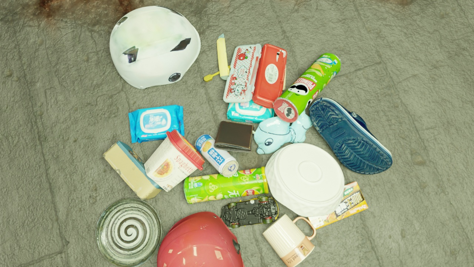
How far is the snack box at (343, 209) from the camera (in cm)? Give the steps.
Endpoints: (308, 218), (362, 194)
Real size ≈ 15.4 cm
Size in the image = √((362 - 308)² + (218 - 194)²) = 59 px
Focal length ≈ 340 px
Distance from the camera = focal length · real size / size in the image = 340 · 15.4 / 59 = 88.7 cm
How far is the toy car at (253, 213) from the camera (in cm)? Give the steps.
Endpoints: (220, 215), (278, 207)
Real size ≈ 15.2 cm
Size in the image = √((278 - 220)² + (215 - 207)²) = 59 px
Distance from the camera = focal length · real size / size in the image = 340 · 15.2 / 59 = 87.6 cm
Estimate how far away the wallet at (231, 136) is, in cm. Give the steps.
Endpoints: (216, 135), (252, 139)
Real size ≈ 9.5 cm
Size in the image = √((252 - 216)² + (139 - 135)²) = 36 px
Distance from the camera = focal length · real size / size in the image = 340 · 9.5 / 36 = 89.7 cm
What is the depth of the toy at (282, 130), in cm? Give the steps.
Endpoints: (254, 140), (311, 121)
Real size ≈ 16.0 cm
Size in the image = √((311 - 254)² + (140 - 121)²) = 60 px
Distance from the camera = focal length · real size / size in the image = 340 · 16.0 / 60 = 90.7 cm
